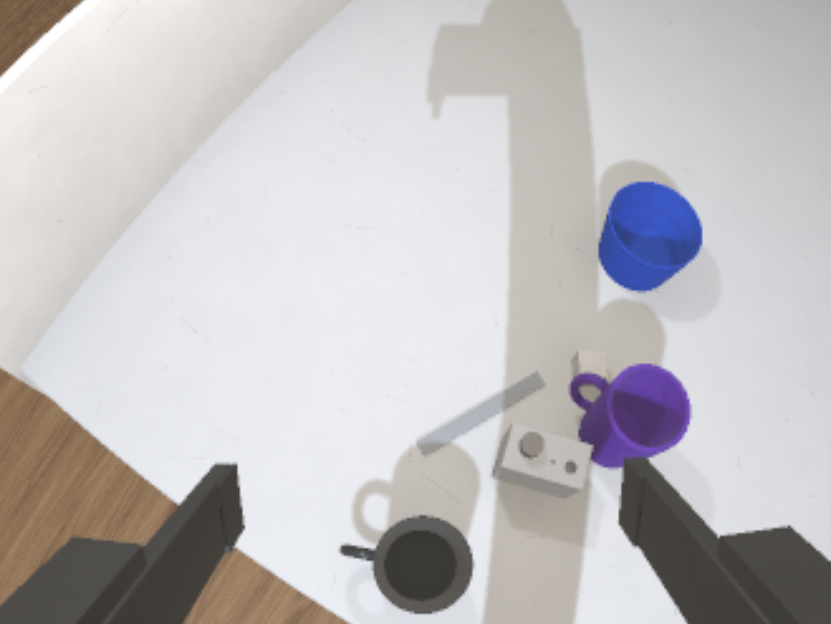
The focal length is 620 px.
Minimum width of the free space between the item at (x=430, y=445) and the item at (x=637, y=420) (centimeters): 3.6
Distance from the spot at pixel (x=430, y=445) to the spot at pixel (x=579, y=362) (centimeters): 16.7
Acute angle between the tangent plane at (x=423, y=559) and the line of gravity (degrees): 90
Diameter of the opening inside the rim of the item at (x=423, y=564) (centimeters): 7.7
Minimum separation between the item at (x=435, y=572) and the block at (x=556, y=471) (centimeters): 6.8
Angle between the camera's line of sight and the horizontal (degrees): 66
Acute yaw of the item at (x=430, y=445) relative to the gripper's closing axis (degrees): 30
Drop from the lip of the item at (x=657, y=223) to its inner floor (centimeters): 6.9
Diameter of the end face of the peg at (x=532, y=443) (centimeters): 2.1
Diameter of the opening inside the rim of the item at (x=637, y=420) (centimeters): 6.9
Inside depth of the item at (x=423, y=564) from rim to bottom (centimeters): 7.9
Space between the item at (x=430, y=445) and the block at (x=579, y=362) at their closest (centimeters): 2.9
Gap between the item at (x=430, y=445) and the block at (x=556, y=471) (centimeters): 2.2
